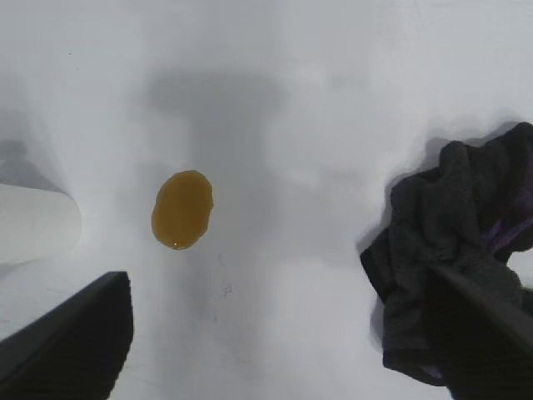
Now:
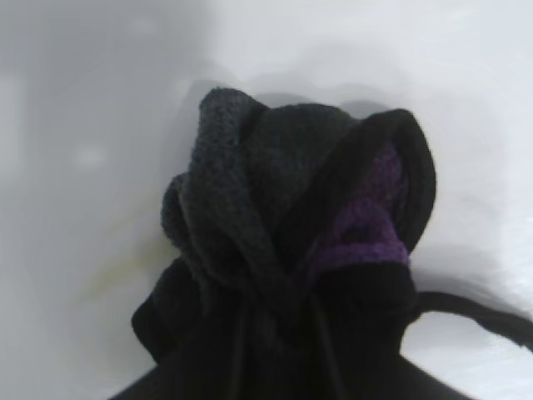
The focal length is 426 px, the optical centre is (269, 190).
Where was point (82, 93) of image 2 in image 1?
[150, 112]
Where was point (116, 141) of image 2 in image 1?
[162, 130]
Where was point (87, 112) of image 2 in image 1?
[151, 119]
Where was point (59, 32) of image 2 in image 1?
[141, 88]
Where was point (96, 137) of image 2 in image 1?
[155, 129]
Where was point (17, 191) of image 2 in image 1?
[125, 154]
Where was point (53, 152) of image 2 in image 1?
[139, 136]
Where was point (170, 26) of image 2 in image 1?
[183, 81]
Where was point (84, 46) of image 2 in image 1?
[150, 93]
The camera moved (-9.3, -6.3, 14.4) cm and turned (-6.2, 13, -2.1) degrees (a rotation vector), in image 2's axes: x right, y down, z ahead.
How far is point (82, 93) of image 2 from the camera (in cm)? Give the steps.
Match in image 1: (150, 112)
Lens distortion: small
With the camera's turn undone = (150, 112) rotated by (6.2, -13, 2.1) degrees = (36, 46)
Parallax in y = 46 - 93 = -47 px
Pixels from centre = 46 - 190 = -144 px
Depth = (focal length × move down - pixels from centre × move ahead) / parallax = (426 × (-6.3) - (-144) × 14.4) / (-47) = (-2683.8 - (-2073.6)) / (-47) = -610.2 / (-47) = 13.0 cm
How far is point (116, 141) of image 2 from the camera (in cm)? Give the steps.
Match in image 1: (162, 130)
Lens distortion: small
With the camera's turn undone = (162, 130) rotated by (6.2, -13, 2.1) degrees = (50, 68)
Parallax in y = 68 - 141 = -73 px
Pixels from centre = 68 - 190 = -122 px
Depth = (focal length × move down - pixels from centre × move ahead) / parallax = (426 × (-6.3) - (-122) × 14.4) / (-73) = (-2683.8 - (-1756.8)) / (-73) = -927 / (-73) = 12.7 cm
